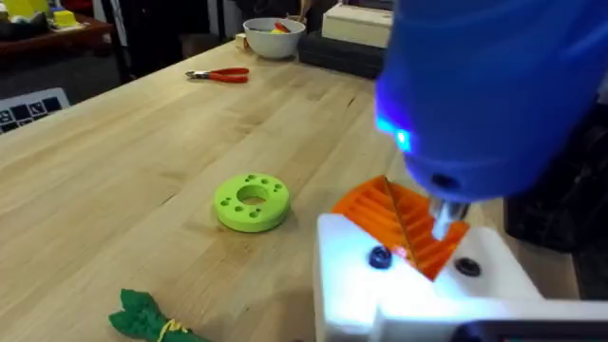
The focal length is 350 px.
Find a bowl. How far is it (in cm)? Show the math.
Location: (274, 37)
Endpoints: (243, 38), (299, 38)
Apparent span = 299 − 243 = 56 px
Physical span ≈ 13.9 cm
Distance from the camera = focal length × physical span / apparent span = 350 × 13.9 / 56 = 86.9 cm
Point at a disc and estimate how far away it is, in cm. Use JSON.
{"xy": [252, 201], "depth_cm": 42.1}
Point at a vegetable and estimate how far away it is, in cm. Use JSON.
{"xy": [147, 318], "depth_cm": 28.2}
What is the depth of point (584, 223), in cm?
38.1
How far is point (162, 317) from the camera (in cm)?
28.8
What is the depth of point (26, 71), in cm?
299.5
